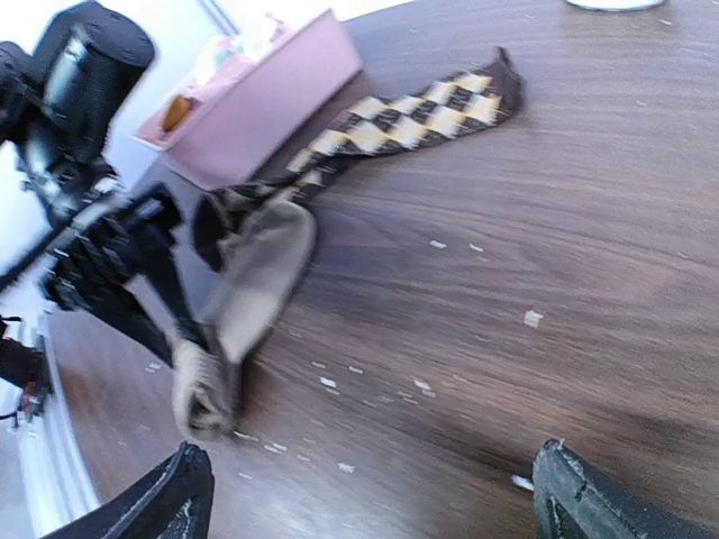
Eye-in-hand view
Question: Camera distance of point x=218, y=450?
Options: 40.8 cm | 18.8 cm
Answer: 18.8 cm

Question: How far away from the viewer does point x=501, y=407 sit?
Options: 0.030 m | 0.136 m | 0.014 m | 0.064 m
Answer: 0.136 m

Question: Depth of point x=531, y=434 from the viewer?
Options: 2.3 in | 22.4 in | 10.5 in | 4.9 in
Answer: 4.9 in

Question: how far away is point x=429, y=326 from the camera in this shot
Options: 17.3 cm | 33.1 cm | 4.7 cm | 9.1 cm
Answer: 17.3 cm

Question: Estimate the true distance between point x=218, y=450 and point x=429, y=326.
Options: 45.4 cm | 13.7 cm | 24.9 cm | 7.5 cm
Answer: 13.7 cm

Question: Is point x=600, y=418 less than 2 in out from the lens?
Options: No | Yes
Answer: No

